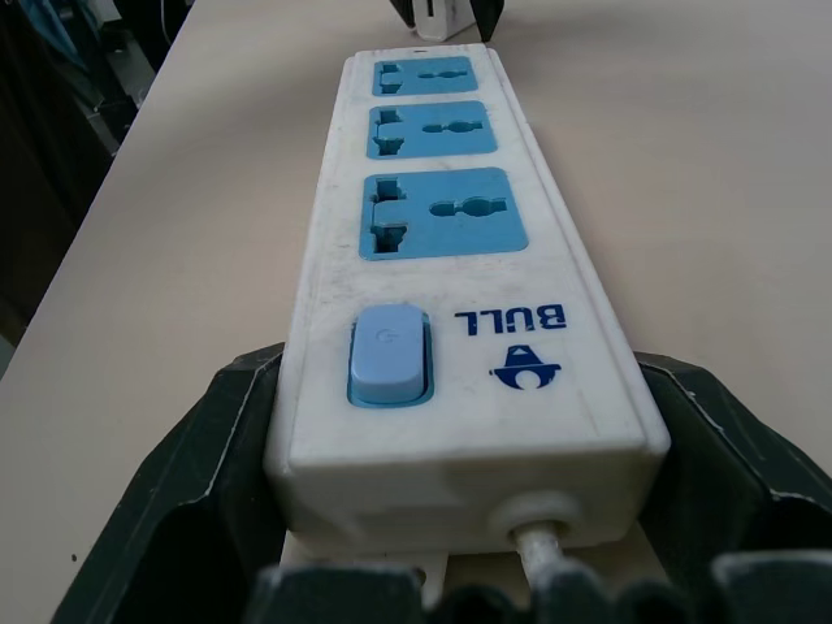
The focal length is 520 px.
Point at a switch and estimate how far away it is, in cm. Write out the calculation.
Position in the image: (388, 338)
Edge pixels: (352, 354), (424, 354)
Span in the image = 424 - 352 = 72 px
True span ≈ 1.0 cm
Distance from the camera = focal length · true span / span in the image = 520 · 1.0 / 72 = 7.2 cm
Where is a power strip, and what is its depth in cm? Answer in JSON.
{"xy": [466, 403], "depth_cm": 7.0}
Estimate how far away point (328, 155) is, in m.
0.13
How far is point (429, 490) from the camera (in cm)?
6.9
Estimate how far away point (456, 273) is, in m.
0.09
